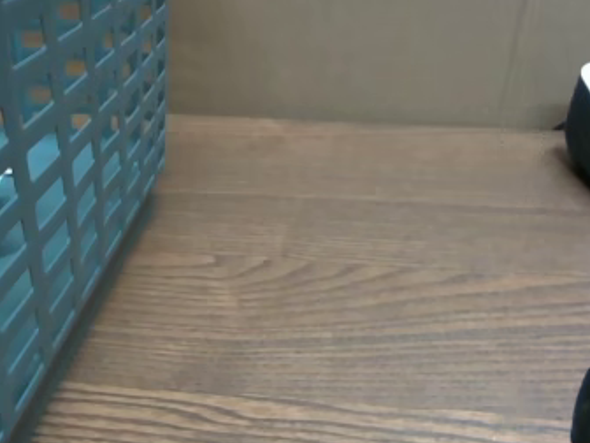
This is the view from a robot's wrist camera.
**Does the surface at [109, 71] fall at a range of less than 70 cm from the camera?
A: No
B: Yes**
B

**Estimate, in the real 3D scene, the distance from the surface at [227, 187] to the surface at [229, 234].
A: 7 cm
B: 16 cm**
A

**Which is closer: the surface at [27, 429], the surface at [260, 338]?
A: the surface at [260, 338]
B: the surface at [27, 429]**
B

**Say the depth of the surface at [450, 143].
A: 95 cm
B: 58 cm**
B

**Depth-wise, which is further back, the surface at [329, 378] or the surface at [229, 234]?
A: the surface at [229, 234]
B: the surface at [329, 378]**
A

**What's the camera's distance to the surface at [227, 187]?
A: 201 cm
B: 126 cm
C: 49 cm
D: 79 cm**
C

**what's the real distance the surface at [329, 378] to the surface at [109, 71]
A: 30 cm
B: 20 cm**
B

**What's the distance between the surface at [450, 143] and the surface at [27, 429]?
A: 22 cm
B: 94 cm
C: 45 cm
D: 194 cm**
C

